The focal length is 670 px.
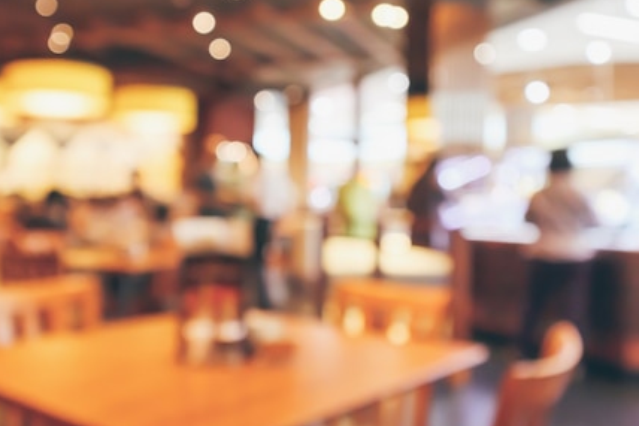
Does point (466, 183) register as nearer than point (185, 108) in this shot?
Yes

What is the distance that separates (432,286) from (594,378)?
1410 mm

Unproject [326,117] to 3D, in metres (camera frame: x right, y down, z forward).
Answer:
(0.13, -1.82, 12.61)

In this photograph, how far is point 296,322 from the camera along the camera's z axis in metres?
2.68

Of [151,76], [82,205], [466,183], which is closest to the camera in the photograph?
[466,183]

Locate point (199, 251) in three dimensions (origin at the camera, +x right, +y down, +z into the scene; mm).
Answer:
(-378, 121, 2104)

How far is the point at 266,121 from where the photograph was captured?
13.4 m

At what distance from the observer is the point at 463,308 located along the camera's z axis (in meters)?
5.06

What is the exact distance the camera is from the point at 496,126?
648cm

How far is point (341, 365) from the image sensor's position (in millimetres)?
2035

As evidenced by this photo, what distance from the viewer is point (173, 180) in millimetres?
13329

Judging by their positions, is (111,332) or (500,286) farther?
(500,286)

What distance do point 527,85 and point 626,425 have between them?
365 centimetres

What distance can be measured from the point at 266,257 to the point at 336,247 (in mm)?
2426

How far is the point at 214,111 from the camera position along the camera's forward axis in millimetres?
12788

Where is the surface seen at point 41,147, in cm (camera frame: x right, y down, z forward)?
(-584, -138, 1393)

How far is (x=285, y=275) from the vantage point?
8952 mm

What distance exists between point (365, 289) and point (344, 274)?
452 centimetres

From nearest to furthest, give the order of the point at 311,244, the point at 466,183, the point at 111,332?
1. the point at 111,332
2. the point at 466,183
3. the point at 311,244

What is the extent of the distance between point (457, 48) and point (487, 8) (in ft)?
1.51

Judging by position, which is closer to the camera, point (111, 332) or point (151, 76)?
point (111, 332)

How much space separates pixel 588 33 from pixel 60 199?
6.09 metres

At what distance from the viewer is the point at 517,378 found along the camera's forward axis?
1.29 metres
